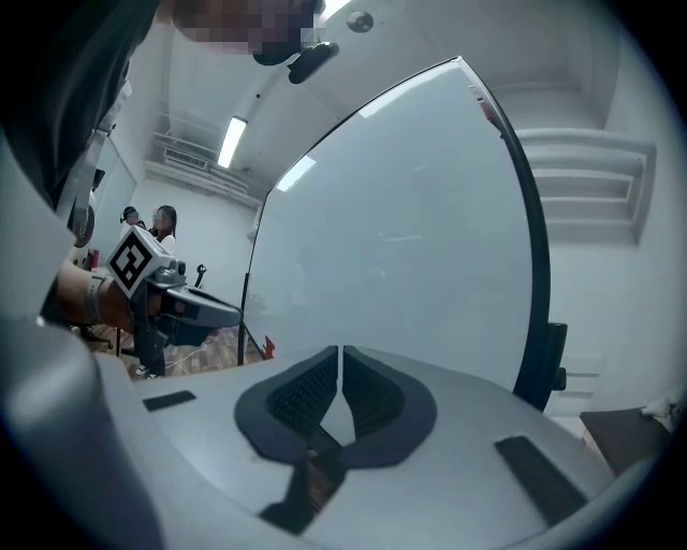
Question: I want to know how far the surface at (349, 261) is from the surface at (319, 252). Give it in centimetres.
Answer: 11.4 centimetres

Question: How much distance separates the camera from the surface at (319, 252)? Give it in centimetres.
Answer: 40.5 centimetres

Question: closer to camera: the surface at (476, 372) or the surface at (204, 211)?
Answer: The surface at (476, 372)

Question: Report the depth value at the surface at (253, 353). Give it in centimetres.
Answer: 203.6 centimetres

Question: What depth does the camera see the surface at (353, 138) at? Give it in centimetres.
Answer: 39.3 centimetres

